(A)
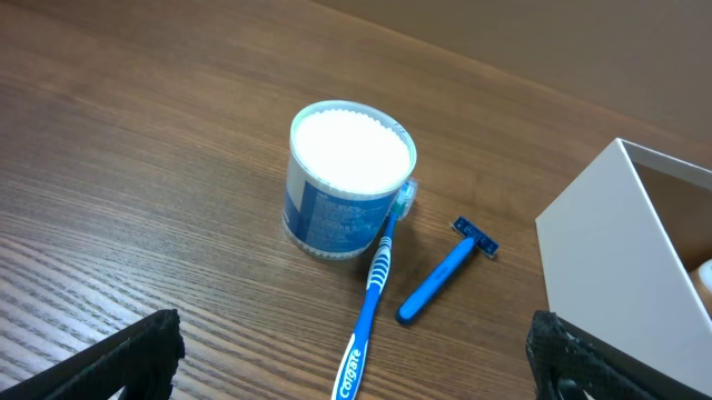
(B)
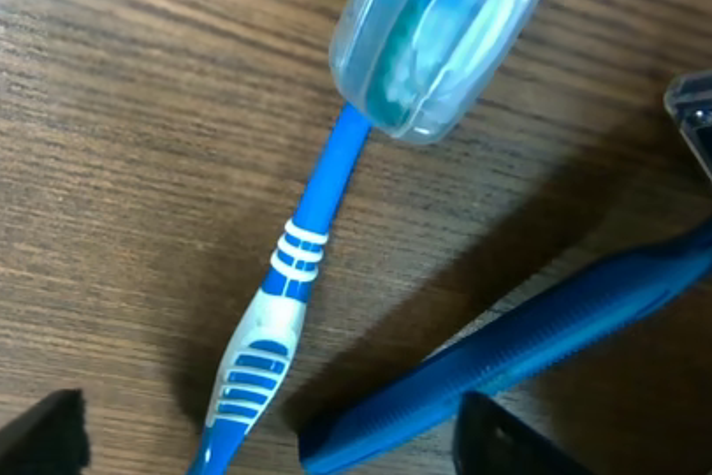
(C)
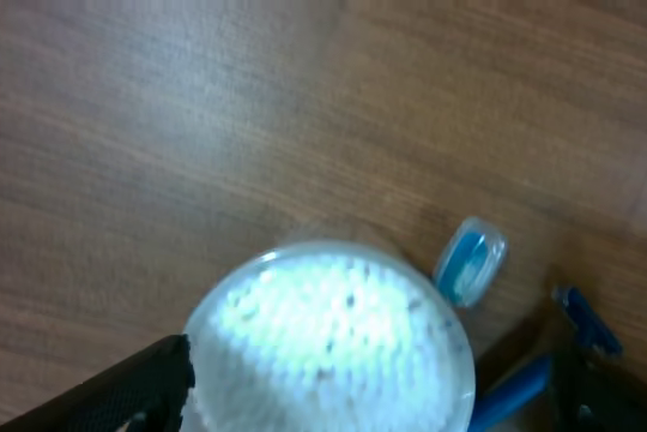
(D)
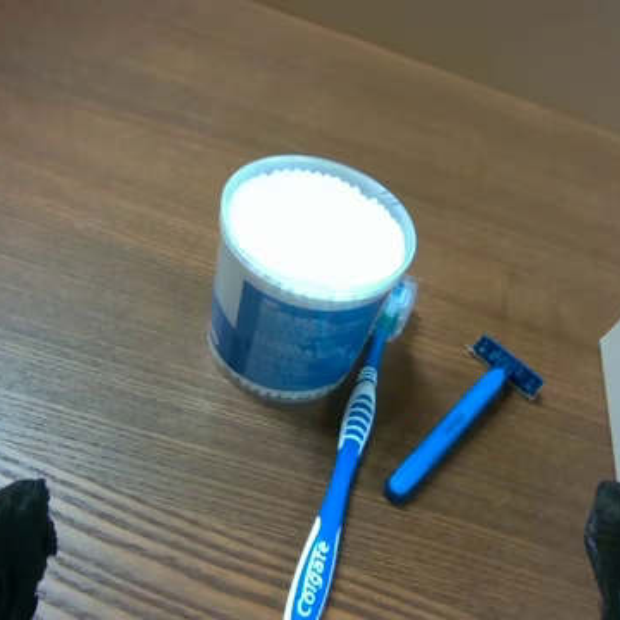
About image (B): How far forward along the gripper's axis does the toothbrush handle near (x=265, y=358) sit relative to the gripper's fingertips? It's 23mm.
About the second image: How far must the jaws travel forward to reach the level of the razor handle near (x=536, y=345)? About 15mm.
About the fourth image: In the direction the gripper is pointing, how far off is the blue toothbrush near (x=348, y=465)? I'd say 117mm.
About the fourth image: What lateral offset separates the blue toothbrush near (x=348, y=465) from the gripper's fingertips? Probably 11mm to the right.
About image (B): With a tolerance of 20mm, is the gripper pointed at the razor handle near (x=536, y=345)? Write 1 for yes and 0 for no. 0
